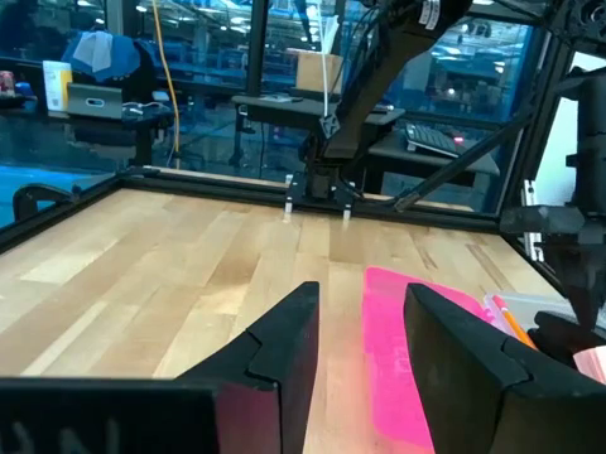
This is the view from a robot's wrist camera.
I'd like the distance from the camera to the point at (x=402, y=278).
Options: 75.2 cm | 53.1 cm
53.1 cm

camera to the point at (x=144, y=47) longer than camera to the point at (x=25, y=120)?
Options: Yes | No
Yes

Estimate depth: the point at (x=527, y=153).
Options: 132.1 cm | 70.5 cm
70.5 cm

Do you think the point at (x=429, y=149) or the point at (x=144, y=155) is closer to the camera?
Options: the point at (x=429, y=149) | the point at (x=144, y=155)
the point at (x=429, y=149)

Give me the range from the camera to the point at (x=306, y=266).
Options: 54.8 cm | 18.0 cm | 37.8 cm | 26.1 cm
54.8 cm

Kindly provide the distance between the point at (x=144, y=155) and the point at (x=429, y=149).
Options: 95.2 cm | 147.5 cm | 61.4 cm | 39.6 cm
147.5 cm

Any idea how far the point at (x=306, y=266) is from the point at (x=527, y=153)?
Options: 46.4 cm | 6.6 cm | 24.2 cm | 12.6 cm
46.4 cm

